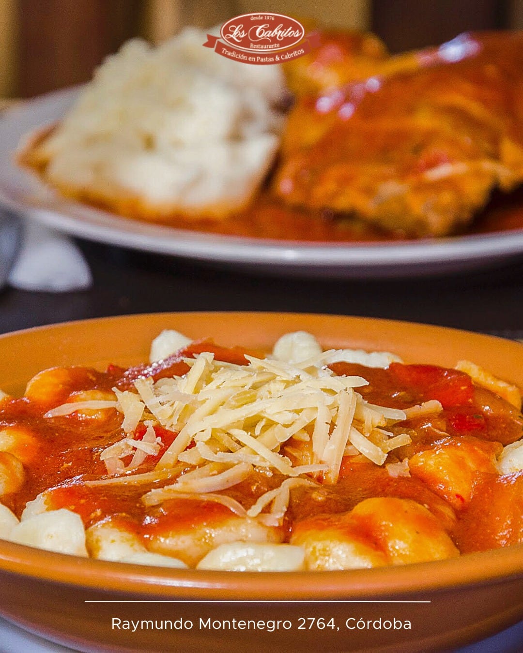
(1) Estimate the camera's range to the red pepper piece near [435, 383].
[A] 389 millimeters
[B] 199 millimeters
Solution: [A] 389 millimeters
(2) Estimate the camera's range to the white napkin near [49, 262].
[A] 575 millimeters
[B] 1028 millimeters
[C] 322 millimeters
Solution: [A] 575 millimeters
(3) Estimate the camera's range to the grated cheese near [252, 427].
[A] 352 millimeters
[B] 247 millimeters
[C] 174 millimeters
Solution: [A] 352 millimeters
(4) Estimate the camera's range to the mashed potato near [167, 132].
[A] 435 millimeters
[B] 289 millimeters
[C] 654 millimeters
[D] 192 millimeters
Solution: [C] 654 millimeters
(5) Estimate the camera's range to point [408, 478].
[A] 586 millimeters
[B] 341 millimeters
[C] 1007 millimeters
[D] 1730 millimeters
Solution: [B] 341 millimeters
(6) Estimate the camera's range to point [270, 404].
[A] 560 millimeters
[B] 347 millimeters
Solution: [B] 347 millimeters
